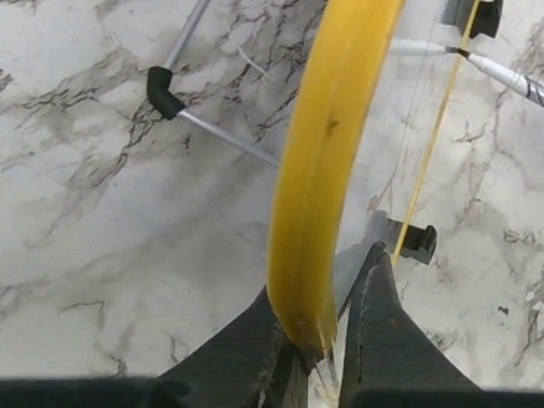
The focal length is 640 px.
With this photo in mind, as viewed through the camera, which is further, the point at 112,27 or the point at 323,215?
the point at 112,27

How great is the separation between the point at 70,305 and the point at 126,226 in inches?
1.60

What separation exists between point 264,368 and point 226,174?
24.0 cm

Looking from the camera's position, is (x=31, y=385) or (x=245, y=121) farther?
(x=245, y=121)

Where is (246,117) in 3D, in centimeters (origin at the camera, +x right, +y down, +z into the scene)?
(-1.2, -4.4, 32.8)

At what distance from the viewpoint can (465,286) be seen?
0.377 meters

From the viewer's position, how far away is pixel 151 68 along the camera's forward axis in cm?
31.0

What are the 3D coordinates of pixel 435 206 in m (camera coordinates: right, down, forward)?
(0.098, 0.002, 0.374)

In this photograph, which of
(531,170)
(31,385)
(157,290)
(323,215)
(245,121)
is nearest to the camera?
(31,385)

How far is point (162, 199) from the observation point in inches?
12.02

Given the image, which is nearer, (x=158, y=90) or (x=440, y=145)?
(x=158, y=90)

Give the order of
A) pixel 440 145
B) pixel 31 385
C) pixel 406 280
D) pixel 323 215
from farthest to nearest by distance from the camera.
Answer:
pixel 440 145, pixel 406 280, pixel 323 215, pixel 31 385

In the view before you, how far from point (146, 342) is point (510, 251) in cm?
23.4

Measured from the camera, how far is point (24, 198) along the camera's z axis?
28.1 centimetres

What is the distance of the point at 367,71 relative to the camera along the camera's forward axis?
6.9cm

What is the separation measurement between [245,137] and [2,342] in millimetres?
140

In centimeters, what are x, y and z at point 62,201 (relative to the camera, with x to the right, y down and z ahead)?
(-8.8, -0.2, 28.7)

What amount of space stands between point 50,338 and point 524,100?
0.325m

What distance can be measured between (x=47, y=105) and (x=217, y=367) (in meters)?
0.234

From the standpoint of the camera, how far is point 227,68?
1.075ft

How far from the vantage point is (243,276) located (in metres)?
0.317

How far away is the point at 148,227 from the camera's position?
0.986ft

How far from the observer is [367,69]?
6.9 centimetres
